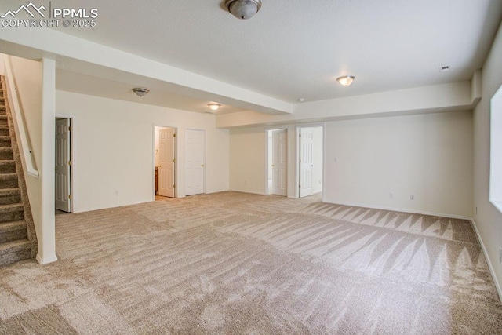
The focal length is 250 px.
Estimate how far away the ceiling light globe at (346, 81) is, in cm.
412.9
